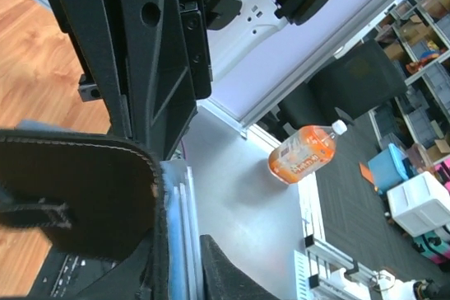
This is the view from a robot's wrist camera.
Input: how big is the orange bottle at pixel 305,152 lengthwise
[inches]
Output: Looks like 8.0 inches.
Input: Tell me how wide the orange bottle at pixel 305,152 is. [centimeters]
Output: I'd say 10.5 centimeters.
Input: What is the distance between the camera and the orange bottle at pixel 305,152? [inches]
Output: Somewhere near 33.6 inches.
